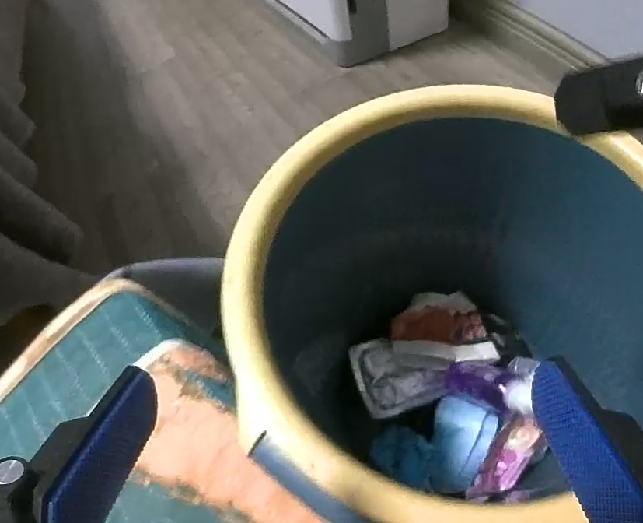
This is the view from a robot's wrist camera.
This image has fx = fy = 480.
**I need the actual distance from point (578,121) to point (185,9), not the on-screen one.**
About 112.7 cm.

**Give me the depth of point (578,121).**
About 11.4 cm.

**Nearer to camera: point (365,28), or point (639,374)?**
Point (639,374).

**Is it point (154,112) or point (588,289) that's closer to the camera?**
Point (588,289).

